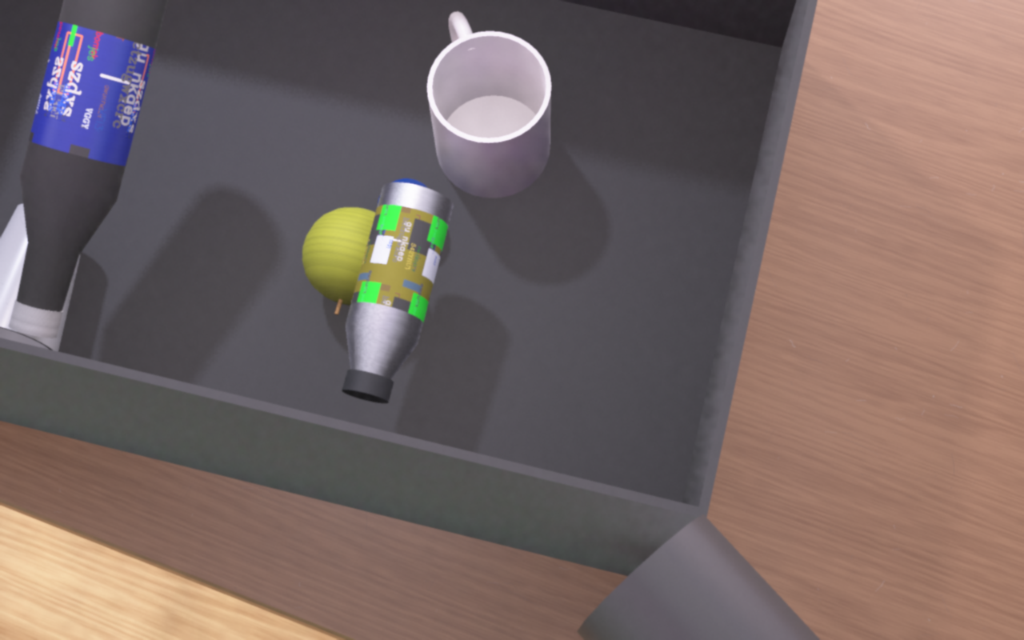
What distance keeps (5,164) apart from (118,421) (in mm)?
264

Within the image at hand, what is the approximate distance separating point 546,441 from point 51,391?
31.6 centimetres

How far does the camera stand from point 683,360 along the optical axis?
1027 mm

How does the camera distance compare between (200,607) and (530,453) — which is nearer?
(530,453)

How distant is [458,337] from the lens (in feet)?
3.40

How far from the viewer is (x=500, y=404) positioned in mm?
1019

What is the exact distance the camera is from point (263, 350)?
3.393 ft

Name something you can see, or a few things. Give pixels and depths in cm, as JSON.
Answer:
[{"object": "mug", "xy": [490, 106], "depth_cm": 108.5}]

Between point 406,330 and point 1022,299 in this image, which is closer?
point 406,330

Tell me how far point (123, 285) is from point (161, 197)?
68 mm

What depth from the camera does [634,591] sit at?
0.58 m

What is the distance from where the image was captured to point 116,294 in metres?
1.05

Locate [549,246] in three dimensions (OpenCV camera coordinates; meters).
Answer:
(0.026, -0.050, 1.055)

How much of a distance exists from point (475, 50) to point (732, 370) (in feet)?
1.10

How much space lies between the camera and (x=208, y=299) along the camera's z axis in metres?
1.05

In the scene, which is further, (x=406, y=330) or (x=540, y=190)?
(x=540, y=190)

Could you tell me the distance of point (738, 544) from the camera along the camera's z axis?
3.247ft

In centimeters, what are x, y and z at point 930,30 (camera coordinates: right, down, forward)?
(30.1, -20.9, 110.6)
